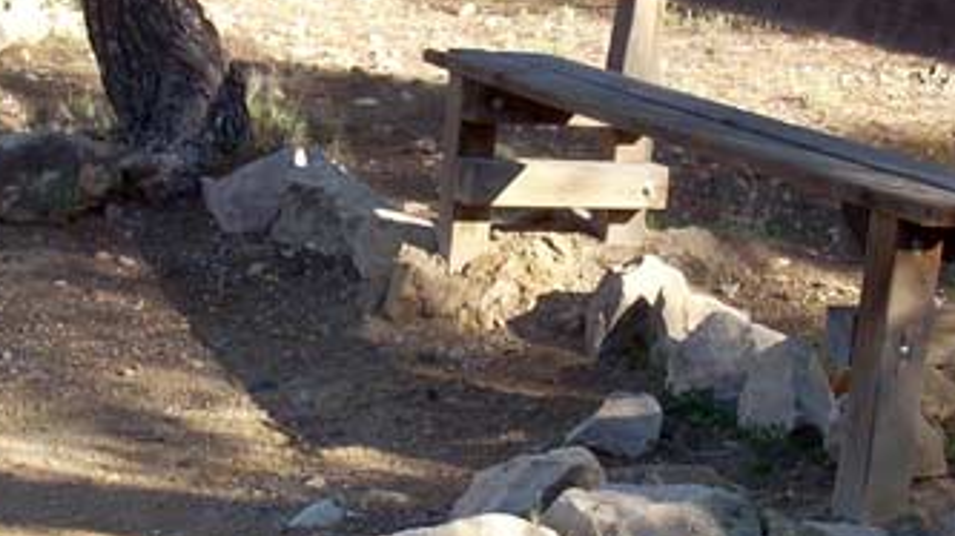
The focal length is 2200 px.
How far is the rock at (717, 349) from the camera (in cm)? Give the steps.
Endpoints: (744, 313), (682, 398)
Physical size ≈ 26.2 cm
Size in the image = √((744 - 682)² + (398 - 313)²) = 105 px
Depth = focal length · physical size / size in the image = 2200 · 26.2 / 105 = 549.0 cm
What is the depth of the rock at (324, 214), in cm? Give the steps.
Endpoints: (270, 228), (381, 227)
Physical size ≈ 33.8 cm
Size in the image = √((381 - 270)² + (228 - 227)²) = 111 px
Depth = focal length · physical size / size in the image = 2200 · 33.8 / 111 = 669.9 cm
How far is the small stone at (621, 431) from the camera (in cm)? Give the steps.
Endpoints: (568, 432), (663, 431)
Physical size ≈ 22.0 cm
Size in the image = √((663 - 568)² + (432 - 431)²) = 95 px
Depth = focal length · physical size / size in the image = 2200 · 22.0 / 95 = 509.5 cm
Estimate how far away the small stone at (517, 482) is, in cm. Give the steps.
Endpoints: (451, 515), (598, 459)
Physical size ≈ 32.5 cm
Size in the image = √((598 - 451)² + (515 - 459)²) = 157 px
Depth = focal length · physical size / size in the image = 2200 · 32.5 / 157 = 455.4 cm
